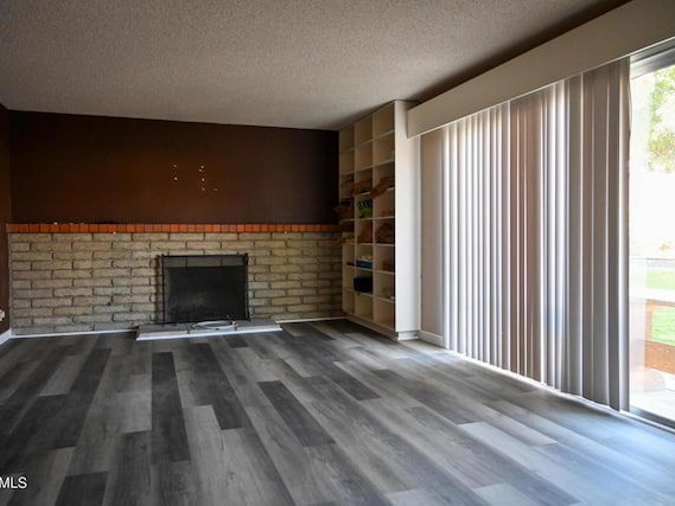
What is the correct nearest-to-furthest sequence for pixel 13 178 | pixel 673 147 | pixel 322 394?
pixel 673 147
pixel 322 394
pixel 13 178

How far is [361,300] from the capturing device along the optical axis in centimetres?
615

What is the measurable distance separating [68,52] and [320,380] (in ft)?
9.93

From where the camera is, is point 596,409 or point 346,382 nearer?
point 596,409

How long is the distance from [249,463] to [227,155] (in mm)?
4398

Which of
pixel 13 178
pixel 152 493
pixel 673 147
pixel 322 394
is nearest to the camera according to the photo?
pixel 152 493

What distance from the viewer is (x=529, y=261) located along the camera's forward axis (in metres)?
3.61

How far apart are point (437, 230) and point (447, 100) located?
1.18 metres

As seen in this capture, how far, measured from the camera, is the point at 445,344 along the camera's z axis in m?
4.73

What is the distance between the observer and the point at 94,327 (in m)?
5.55

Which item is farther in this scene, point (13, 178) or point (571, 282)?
point (13, 178)

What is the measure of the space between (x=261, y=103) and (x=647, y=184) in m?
3.56

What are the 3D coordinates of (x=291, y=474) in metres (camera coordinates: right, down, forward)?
(-0.21, 0.98, 2.25)

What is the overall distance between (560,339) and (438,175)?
6.56 ft

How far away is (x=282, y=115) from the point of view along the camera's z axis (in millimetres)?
5698

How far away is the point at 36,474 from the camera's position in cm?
221

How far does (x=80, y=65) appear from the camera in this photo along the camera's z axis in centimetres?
394

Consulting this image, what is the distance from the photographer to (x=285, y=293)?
20.6 feet

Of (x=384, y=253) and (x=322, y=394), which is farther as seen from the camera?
(x=384, y=253)

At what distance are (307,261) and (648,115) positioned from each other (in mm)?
4180

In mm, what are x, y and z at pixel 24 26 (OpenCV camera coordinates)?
(-2005, -1450, 3194)

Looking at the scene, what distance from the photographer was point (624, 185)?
2.90 m

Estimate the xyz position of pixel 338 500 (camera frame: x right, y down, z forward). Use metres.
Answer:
(0.00, 0.99, 2.04)
